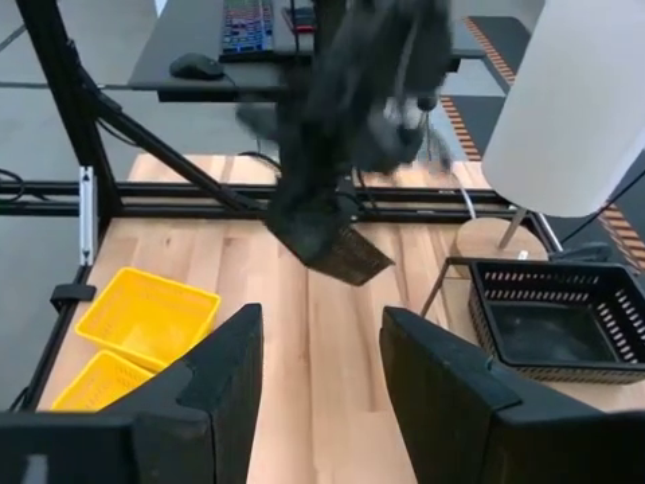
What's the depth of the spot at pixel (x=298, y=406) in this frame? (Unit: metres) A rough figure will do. 0.53
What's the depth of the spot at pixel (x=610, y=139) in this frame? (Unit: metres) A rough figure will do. 0.48
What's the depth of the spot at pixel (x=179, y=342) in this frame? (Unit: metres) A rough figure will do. 0.57
